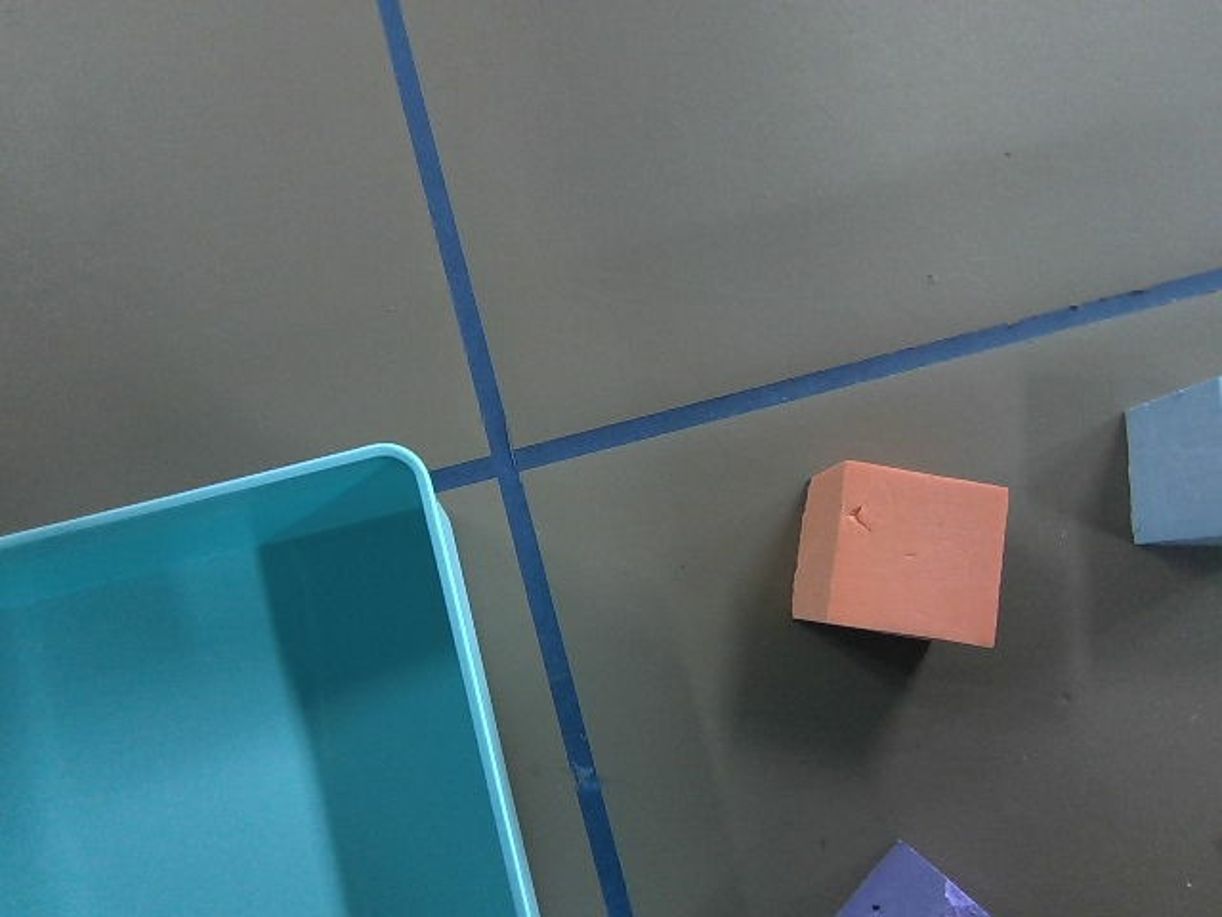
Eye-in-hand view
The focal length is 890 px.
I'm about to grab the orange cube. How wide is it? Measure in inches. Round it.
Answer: 3 inches
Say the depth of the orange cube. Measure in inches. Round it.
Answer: 13 inches
